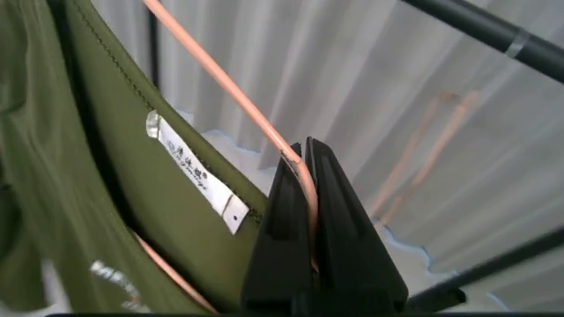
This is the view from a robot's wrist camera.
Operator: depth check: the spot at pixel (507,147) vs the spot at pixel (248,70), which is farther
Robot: spot at pixel (248,70)
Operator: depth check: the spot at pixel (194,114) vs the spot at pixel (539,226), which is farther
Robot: spot at pixel (194,114)
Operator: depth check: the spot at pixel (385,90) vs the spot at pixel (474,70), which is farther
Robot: spot at pixel (385,90)
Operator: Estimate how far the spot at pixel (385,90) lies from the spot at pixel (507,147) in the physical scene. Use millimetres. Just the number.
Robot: 427
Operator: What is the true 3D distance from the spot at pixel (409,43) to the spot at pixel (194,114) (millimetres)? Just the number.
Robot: 1018
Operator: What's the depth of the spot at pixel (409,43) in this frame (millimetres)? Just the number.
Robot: 853
